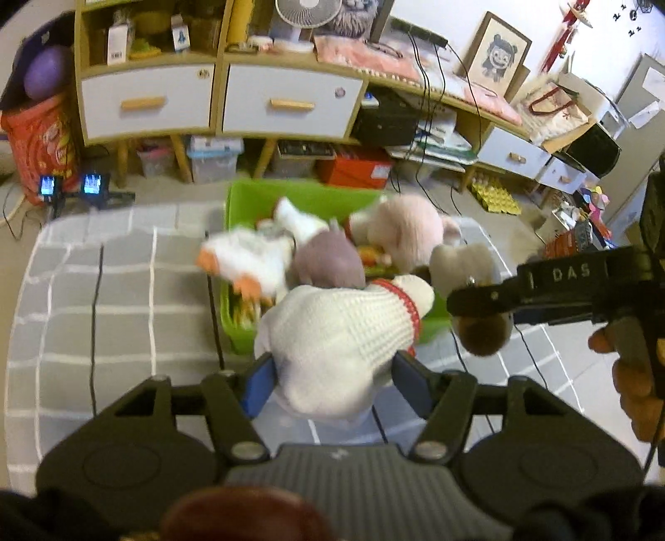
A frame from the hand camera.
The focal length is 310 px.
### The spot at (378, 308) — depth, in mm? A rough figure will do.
Roughly 144mm

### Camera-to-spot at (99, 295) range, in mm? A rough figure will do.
Roughly 268mm

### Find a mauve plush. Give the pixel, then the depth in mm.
(332, 259), 265mm

